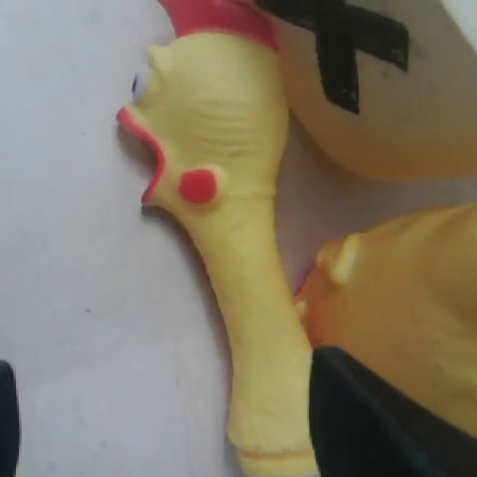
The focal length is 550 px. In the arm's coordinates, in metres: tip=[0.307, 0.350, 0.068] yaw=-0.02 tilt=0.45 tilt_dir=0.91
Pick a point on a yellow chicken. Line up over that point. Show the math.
Yellow chicken: at (209, 108)
Spot straight below the gripper: (96, 339)
Error right in the image ≈ 0.029 m
Error up in the image ≈ 0.078 m
Image right, in the arm's axes = (cos(yaw), sin(yaw)) = (cos(-0.02), sin(-0.02)) = (1.000, -0.020)
Image up, in the arm's axes = (-sin(yaw), cos(yaw)) = (0.020, 1.000)
Move = error right * image right + error up * image up = 0.029 * (1.000, -0.020) + 0.078 * (0.020, 1.000) = (0.031, 0.077) m
Goal = tip + move = (0.307, 0.350) + (0.031, 0.077) = (0.338, 0.427) m
Length of the move = sqrt(0.031^2 + 0.077^2) = 0.083 m
Lined up before the move (within 0.02 m)? 0.083 >= 0.02, so no
